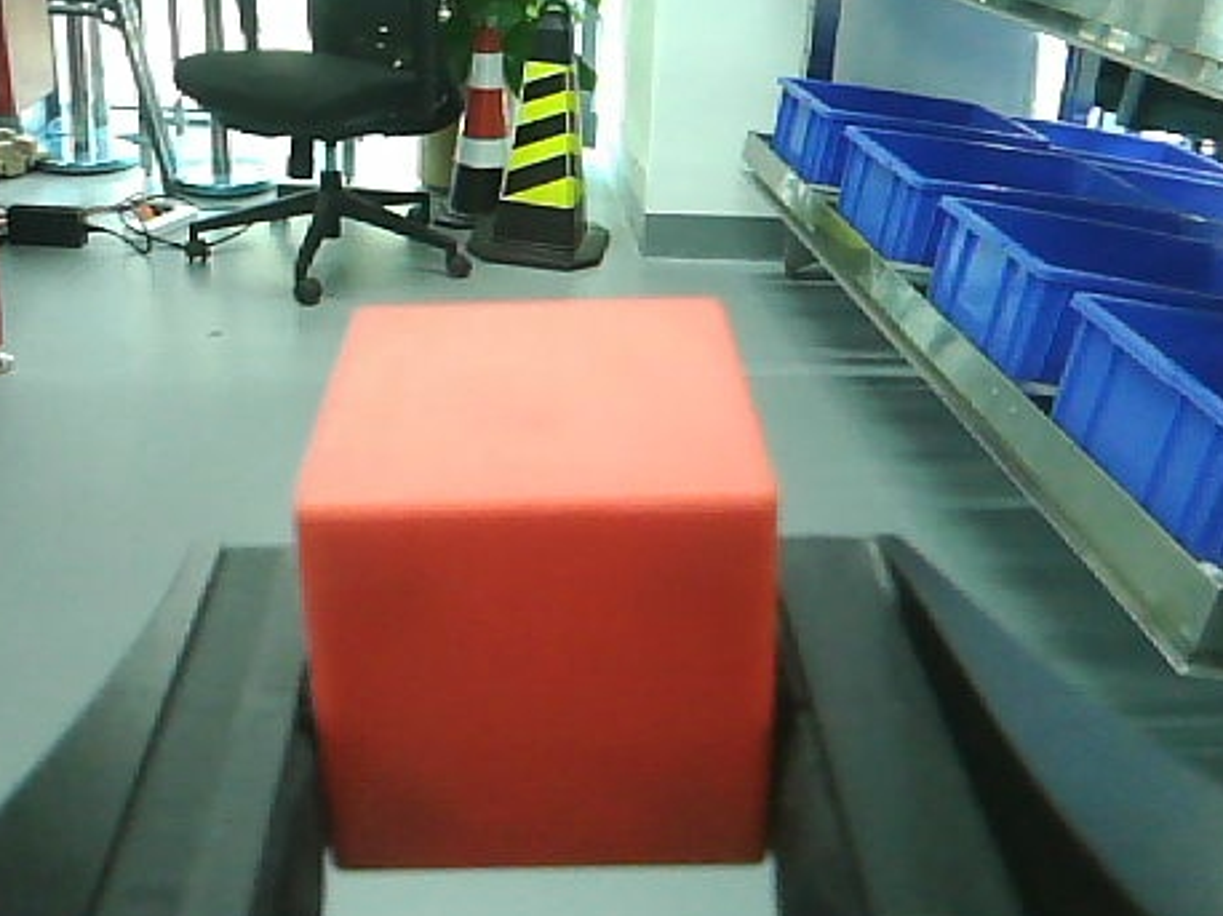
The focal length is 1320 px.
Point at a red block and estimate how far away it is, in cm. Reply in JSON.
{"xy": [535, 506], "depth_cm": 8.5}
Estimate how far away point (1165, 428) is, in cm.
139.4
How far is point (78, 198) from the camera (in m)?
3.658
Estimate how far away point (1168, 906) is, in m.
0.068
